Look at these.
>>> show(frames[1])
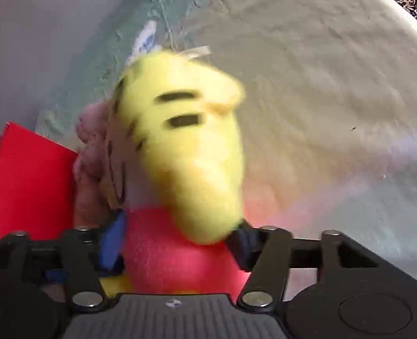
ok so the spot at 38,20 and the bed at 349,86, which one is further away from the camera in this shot the spot at 38,20
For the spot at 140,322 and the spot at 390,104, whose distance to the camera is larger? the spot at 390,104
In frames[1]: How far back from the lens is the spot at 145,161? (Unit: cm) 11.6 centimetres
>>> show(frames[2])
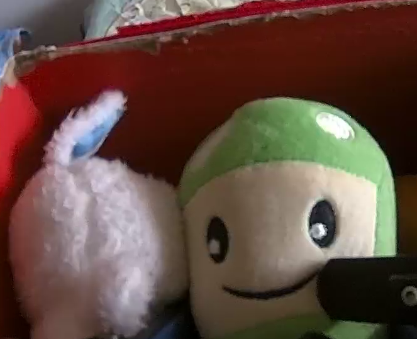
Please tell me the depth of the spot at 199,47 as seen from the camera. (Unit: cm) 19.1 centimetres
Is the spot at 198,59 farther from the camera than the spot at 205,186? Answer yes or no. yes
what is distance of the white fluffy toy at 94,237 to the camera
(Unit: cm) 13.2 centimetres
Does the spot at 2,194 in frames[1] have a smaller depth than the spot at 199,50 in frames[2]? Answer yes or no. no
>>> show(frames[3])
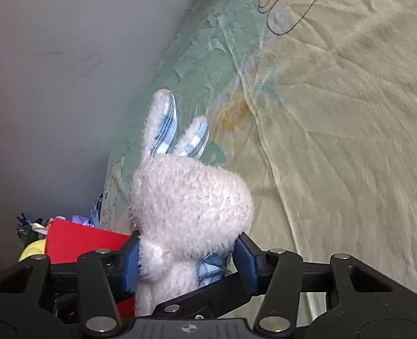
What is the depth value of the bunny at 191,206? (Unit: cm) 11.5 centimetres
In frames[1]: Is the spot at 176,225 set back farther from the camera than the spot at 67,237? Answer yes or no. yes
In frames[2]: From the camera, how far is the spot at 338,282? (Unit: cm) 11.3 centimetres
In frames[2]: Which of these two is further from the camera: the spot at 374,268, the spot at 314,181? the spot at 314,181
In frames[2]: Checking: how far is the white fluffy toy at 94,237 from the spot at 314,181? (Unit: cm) 6.6 centimetres
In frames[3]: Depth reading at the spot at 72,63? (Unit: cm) 56.3 centimetres
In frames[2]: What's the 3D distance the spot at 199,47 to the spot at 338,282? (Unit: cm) 11.7 centimetres
